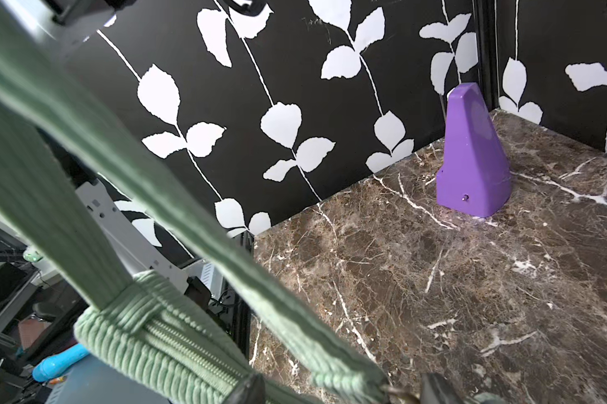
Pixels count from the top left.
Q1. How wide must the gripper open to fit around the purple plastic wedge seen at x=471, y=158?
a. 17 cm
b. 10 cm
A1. b

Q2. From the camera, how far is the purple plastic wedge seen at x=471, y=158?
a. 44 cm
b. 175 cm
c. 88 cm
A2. a

